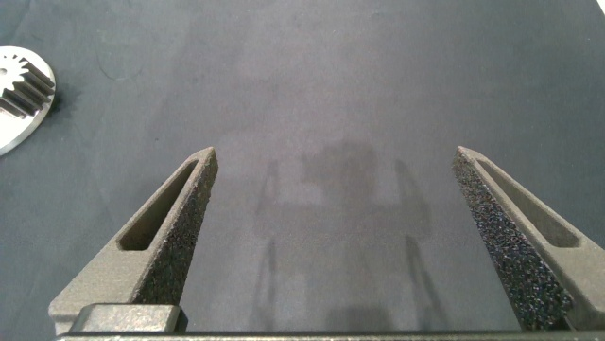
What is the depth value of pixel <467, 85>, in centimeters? 26.6 cm
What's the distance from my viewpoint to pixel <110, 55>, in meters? 0.318 m
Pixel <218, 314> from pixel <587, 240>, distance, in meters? 0.206 m
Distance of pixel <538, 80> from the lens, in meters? 0.263 m
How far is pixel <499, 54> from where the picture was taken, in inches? 10.9 in
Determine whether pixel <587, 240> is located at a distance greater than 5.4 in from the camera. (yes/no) No
